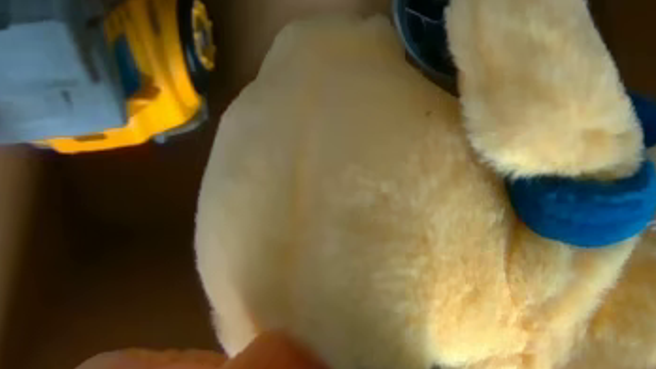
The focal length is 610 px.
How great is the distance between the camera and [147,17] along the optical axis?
0.16 m

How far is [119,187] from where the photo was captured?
23.9 cm

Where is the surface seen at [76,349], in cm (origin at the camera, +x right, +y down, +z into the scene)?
(-7.1, 4.7, 18.6)

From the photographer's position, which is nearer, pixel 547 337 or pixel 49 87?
pixel 547 337

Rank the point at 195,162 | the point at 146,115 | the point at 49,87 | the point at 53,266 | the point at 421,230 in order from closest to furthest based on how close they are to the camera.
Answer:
the point at 421,230 → the point at 49,87 → the point at 146,115 → the point at 53,266 → the point at 195,162

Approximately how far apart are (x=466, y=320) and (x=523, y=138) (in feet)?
0.09

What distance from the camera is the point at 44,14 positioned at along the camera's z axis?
132 millimetres

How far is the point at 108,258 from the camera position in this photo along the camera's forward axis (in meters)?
0.23

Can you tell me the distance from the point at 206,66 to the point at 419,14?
6.5 centimetres

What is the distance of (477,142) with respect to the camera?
3.40 inches

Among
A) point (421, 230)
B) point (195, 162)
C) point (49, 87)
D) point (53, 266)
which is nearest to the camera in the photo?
point (421, 230)

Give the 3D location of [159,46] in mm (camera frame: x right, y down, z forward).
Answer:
(-43, -36, 166)

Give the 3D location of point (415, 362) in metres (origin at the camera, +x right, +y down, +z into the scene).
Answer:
(0.012, 0.025, 0.085)

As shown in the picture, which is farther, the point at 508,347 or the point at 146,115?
the point at 146,115

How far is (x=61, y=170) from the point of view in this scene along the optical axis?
22.7cm

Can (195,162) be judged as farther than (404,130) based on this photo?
Yes

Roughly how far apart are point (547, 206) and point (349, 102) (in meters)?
0.03

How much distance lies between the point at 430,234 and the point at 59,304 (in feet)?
0.51

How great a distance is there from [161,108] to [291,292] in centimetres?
9.6

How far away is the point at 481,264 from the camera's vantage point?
0.290 ft

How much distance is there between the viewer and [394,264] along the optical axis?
0.09 m

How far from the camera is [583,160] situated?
0.274 ft
